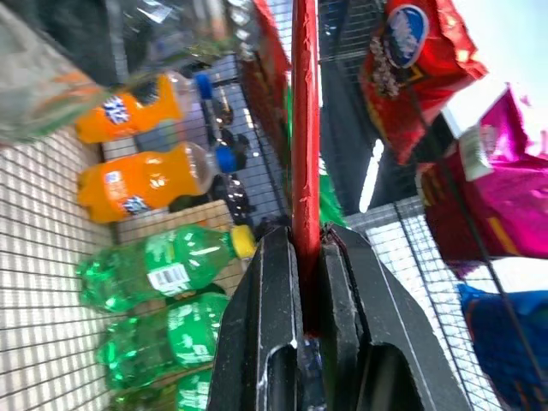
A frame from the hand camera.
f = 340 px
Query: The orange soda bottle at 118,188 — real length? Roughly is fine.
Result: 17 centimetres
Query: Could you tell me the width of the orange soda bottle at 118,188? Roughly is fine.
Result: 6 centimetres
